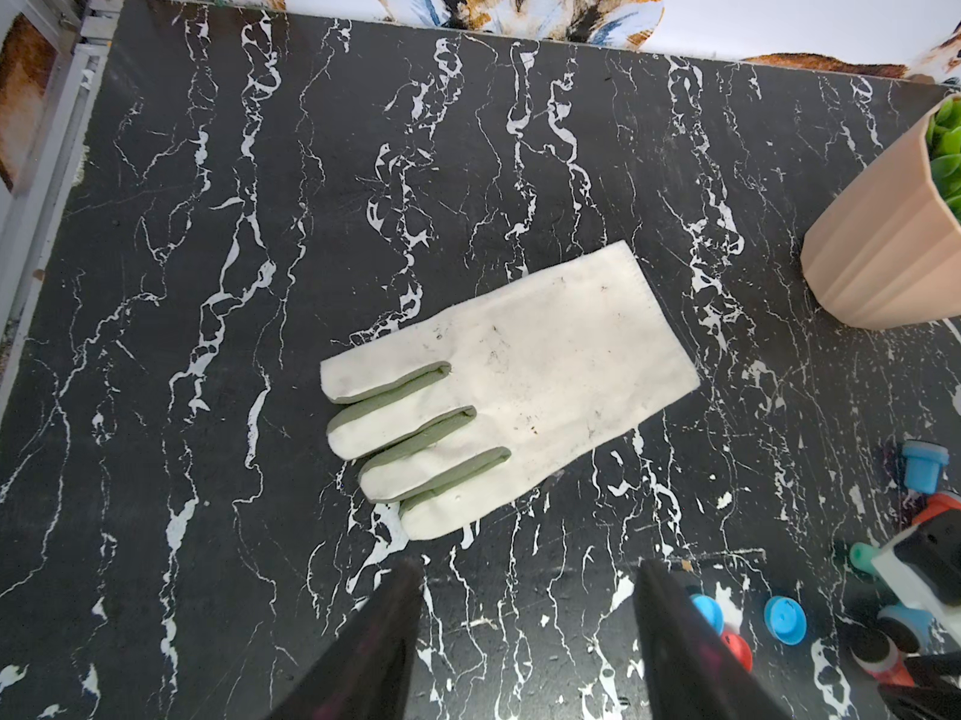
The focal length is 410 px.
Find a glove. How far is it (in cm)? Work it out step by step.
Position in the image: (498, 388)
Endpoints: (375, 452), (660, 310)
Size in the image = sqrt((660 - 375)^2 + (452 - 310)^2) = 318 px
Physical size ≈ 23.4 cm
Depth = focal length * physical size / size in the image = 410 * 23.4 / 318 = 30.2 cm
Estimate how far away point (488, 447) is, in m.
0.276
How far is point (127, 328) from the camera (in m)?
0.272
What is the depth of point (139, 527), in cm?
24.3
